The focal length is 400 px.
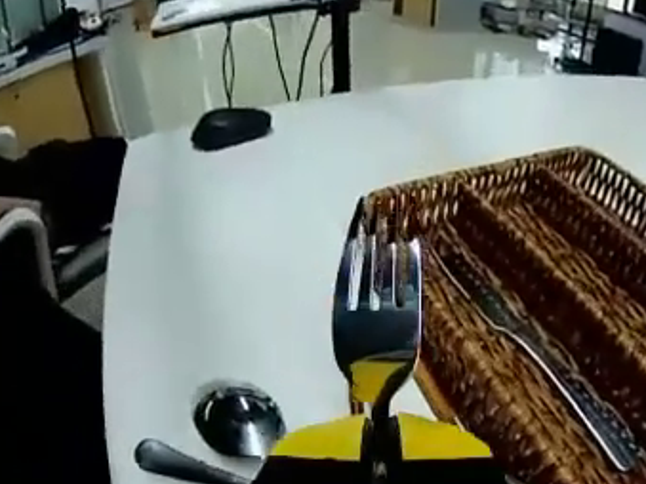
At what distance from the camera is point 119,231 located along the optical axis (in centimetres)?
35.5

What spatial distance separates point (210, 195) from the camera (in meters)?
0.389

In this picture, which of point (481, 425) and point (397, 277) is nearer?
point (397, 277)

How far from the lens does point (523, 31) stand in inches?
176.91

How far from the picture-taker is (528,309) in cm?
24.5

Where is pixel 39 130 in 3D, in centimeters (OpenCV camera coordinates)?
(-141.1, -52.7, 156.4)

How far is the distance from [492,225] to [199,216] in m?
0.254

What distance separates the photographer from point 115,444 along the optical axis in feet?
0.647

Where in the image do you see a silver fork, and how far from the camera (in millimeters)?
(378, 302), 110 millimeters

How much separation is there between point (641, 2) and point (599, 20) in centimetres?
61.2

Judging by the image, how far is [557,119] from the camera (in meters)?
0.497

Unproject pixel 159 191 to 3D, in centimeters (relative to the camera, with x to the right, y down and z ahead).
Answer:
(-17.5, -5.2, 40.2)

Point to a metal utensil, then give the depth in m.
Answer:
(545,370), 0.206 m

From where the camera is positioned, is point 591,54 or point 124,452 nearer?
point 124,452

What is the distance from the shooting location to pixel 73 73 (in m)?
1.505

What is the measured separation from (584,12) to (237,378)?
554.4cm

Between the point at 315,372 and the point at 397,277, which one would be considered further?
the point at 315,372

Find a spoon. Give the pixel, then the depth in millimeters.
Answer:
(233, 418), 209 millimeters

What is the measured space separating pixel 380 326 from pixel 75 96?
2.029m

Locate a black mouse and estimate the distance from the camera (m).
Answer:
(233, 128), 0.458 m

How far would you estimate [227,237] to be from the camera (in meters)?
0.338
